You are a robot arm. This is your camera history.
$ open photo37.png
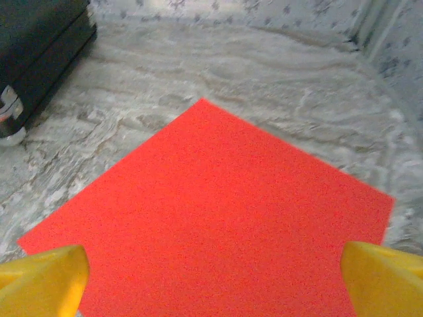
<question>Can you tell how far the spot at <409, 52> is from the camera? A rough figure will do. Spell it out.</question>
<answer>thirty-five centimetres</answer>
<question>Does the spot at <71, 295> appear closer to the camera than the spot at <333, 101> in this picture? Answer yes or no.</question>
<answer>yes</answer>
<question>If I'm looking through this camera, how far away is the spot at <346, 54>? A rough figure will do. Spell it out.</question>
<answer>thirty-six centimetres</answer>
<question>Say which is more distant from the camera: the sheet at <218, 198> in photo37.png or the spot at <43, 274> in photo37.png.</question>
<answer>the sheet at <218, 198> in photo37.png</answer>
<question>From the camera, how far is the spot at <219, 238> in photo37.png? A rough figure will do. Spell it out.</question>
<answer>eighteen centimetres</answer>
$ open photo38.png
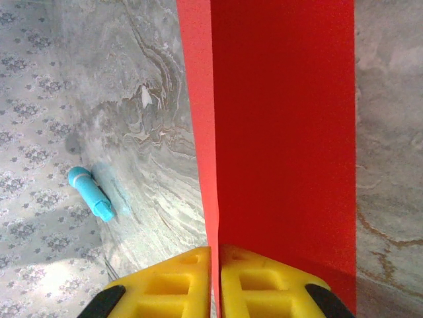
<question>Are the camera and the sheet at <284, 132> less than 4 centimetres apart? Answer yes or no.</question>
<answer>no</answer>
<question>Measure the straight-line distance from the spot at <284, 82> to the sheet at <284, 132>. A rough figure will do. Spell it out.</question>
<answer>two centimetres</answer>
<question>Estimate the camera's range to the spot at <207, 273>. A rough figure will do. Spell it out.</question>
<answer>seven centimetres</answer>
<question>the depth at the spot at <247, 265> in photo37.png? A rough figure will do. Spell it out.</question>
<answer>seventeen centimetres</answer>
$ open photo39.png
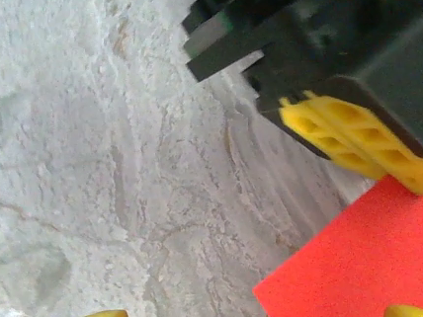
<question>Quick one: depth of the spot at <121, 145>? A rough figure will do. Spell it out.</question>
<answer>twenty-one centimetres</answer>
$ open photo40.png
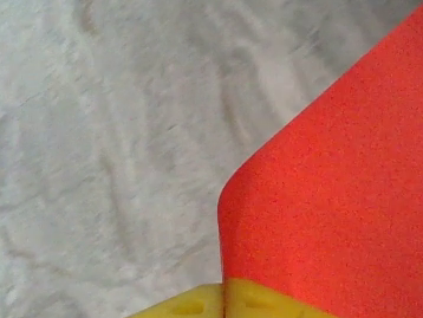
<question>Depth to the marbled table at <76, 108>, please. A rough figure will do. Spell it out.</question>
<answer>twenty centimetres</answer>
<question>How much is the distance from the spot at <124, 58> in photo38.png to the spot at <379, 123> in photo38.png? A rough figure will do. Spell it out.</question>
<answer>twenty-two centimetres</answer>
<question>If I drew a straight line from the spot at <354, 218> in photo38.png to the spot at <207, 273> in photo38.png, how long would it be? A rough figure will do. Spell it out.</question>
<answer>five centimetres</answer>
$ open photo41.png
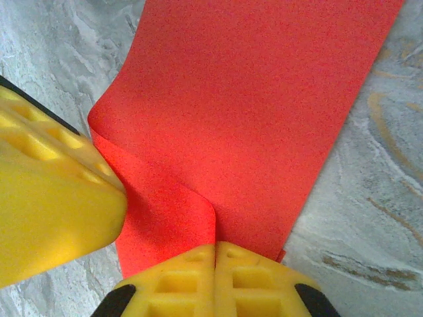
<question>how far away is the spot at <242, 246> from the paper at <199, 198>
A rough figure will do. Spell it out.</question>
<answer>two centimetres</answer>
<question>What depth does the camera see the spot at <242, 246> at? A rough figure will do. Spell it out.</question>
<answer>nine centimetres</answer>
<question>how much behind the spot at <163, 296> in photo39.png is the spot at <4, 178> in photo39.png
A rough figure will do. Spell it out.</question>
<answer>four centimetres</answer>
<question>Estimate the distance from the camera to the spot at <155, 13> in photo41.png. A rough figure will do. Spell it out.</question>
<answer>eleven centimetres</answer>
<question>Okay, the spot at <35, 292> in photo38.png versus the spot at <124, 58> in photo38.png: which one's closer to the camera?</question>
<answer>the spot at <124, 58> in photo38.png</answer>
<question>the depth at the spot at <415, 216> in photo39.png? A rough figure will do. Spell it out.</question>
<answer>thirteen centimetres</answer>
